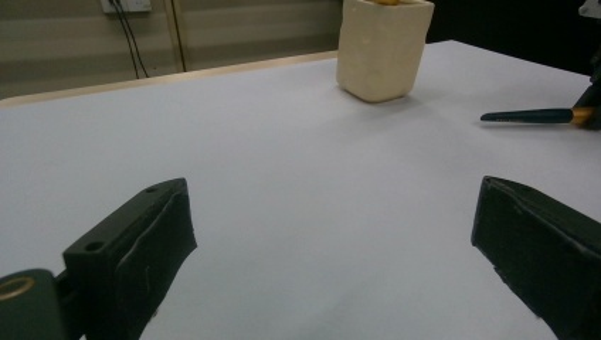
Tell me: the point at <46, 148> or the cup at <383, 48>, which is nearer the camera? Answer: point at <46, 148>
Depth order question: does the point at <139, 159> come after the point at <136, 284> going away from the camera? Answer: yep
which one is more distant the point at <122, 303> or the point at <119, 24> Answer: point at <119, 24>
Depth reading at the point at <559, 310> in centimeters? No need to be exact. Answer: 7
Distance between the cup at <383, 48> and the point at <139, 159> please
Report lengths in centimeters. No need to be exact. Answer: 27
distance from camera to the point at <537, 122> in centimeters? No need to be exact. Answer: 34
